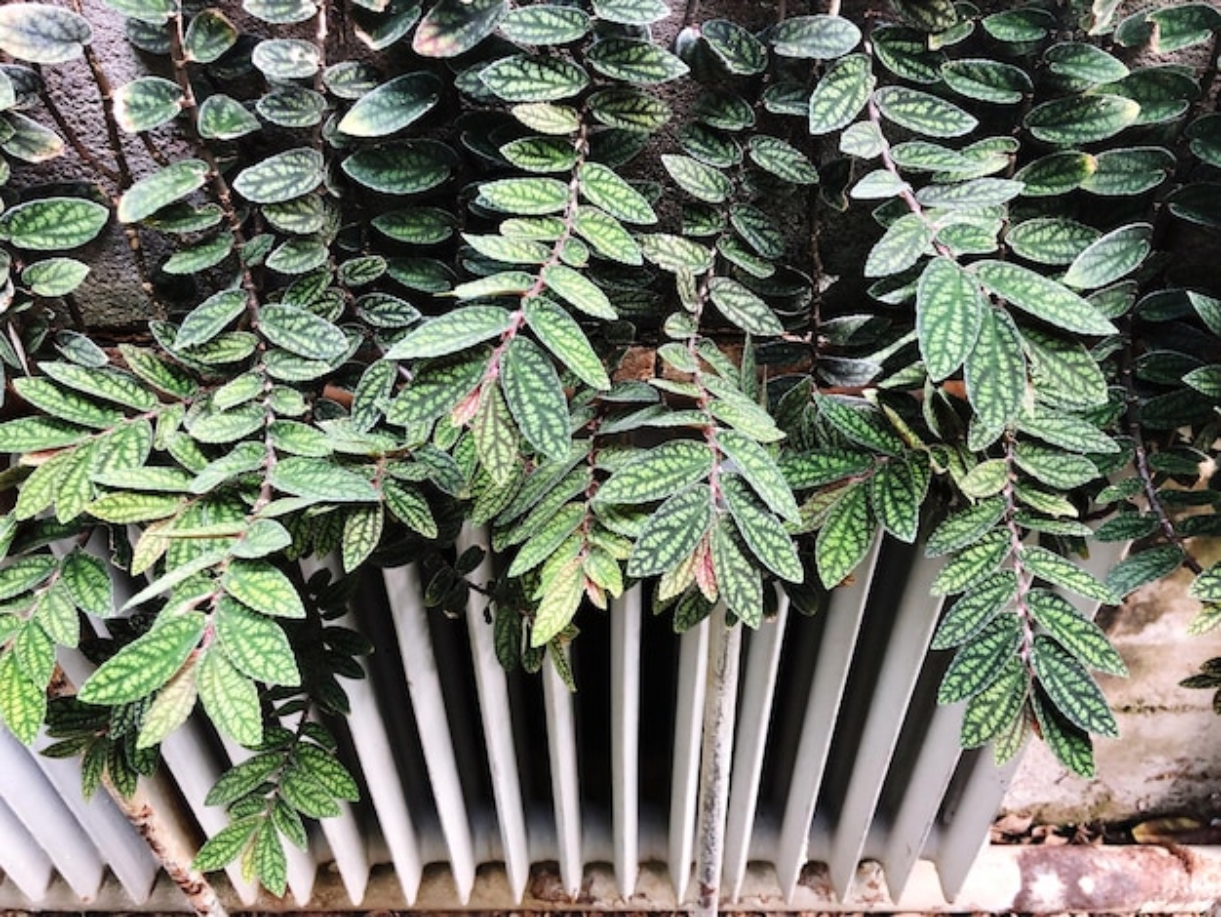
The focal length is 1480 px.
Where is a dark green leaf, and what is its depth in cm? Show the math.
Position in the image: (145, 662)
Edge pixels: (86, 703), (205, 619)
Size in pixels = sqrt((205 - 86)^2 + (703 - 619)^2) = 146 px
Physical size ≈ 9.8 cm
Distance from the camera = focal length * physical size / size in pixels = 1480 * 9.8 / 146 = 99.3 cm
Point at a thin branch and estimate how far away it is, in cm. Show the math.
Position in the image: (1143, 461)
Edge pixels: (1130, 320), (1192, 572)
Size in pixels = sqrt((1192 - 1130)^2 + (572 - 320)^2) = 260 px
Physical size ≈ 21.0 cm
Distance from the camera = focal length * physical size / size in pixels = 1480 * 21.0 / 260 = 119.5 cm
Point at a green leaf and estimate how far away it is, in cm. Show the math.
Position in the image: (1042, 297)
Edge pixels: (974, 266), (1114, 332)
Size in pixels = sqrt((1114 - 974)^2 + (332 - 266)^2) = 155 px
Physical size ≈ 10.5 cm
Distance from the camera = focal length * physical size / size in pixels = 1480 * 10.5 / 155 = 100.3 cm
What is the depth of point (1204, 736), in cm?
182.7
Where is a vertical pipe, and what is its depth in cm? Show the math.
Position in the image: (498, 720)
Edge pixels: (467, 525), (521, 896)
Size in pixels = sqrt((521 - 467)^2 + (896 - 525)^2) = 375 px
Physical size ≈ 39.8 cm
Distance from the camera = focal length * physical size / size in pixels = 1480 * 39.8 / 375 = 157.1 cm
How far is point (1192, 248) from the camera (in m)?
1.263
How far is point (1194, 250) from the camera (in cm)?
126.3
